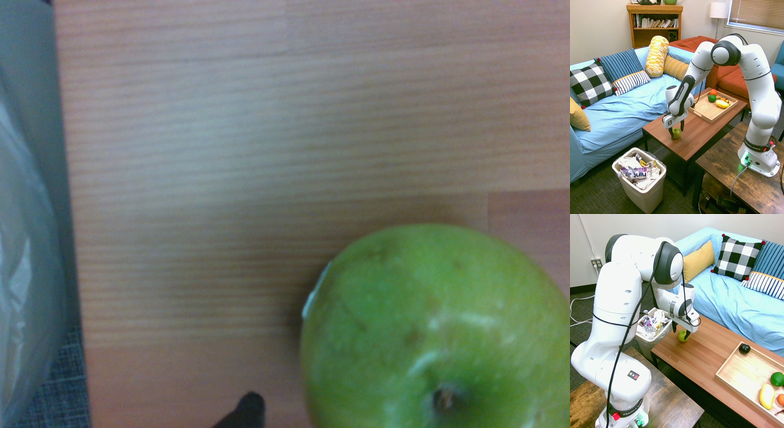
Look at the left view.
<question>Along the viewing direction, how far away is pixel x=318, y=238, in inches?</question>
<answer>The z-distance from the camera to pixel x=318, y=238 is 7.3 inches.</answer>
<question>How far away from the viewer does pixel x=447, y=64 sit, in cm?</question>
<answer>Pixel x=447, y=64 appears at a camera distance of 17.2 centimetres.</answer>
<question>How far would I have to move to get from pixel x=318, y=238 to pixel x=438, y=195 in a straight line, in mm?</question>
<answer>The 3D distance between pixel x=318, y=238 and pixel x=438, y=195 comes to 43 millimetres.</answer>
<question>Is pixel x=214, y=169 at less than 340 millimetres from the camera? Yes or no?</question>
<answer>Yes.</answer>
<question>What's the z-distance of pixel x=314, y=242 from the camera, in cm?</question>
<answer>The distance from the camera to pixel x=314, y=242 is 18.5 centimetres.</answer>
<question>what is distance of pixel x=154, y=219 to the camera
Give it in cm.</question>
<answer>Relative to the camera, pixel x=154, y=219 sits at a depth of 18.4 centimetres.</answer>
